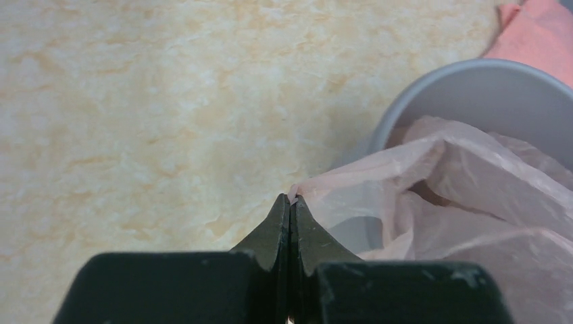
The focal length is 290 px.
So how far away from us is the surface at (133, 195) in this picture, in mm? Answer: From where the picture was taken, the surface at (133, 195) is about 441 millimeters away.
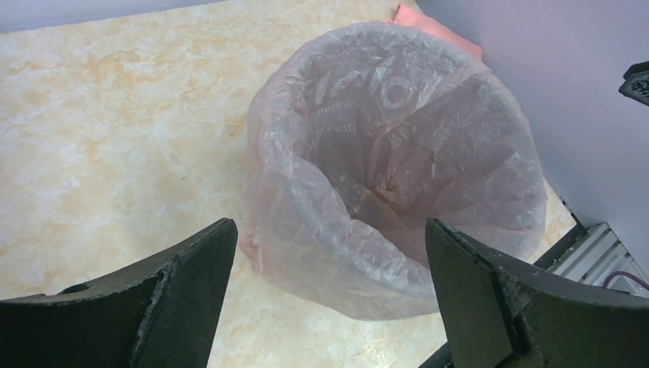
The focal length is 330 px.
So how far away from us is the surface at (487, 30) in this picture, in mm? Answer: From where the picture was taken, the surface at (487, 30) is about 754 millimeters away.
